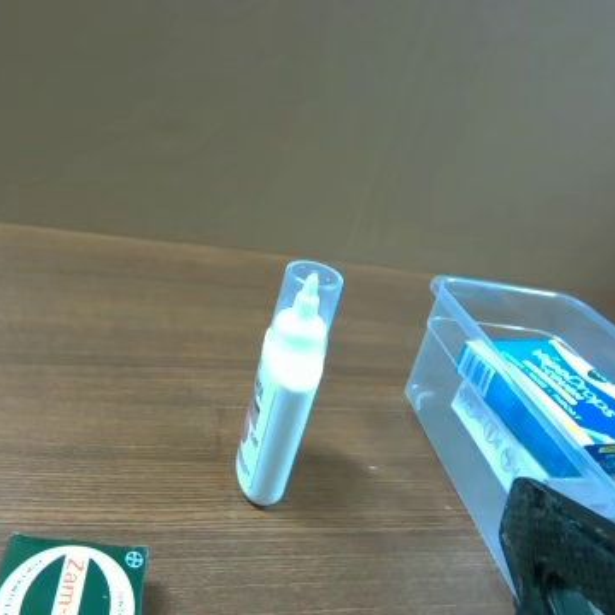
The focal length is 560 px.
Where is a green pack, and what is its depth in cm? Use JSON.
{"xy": [64, 578], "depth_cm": 22.7}
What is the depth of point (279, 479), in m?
0.307
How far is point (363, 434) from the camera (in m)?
0.388
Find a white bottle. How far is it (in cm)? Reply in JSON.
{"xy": [296, 339], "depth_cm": 27.5}
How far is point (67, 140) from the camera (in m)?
0.536
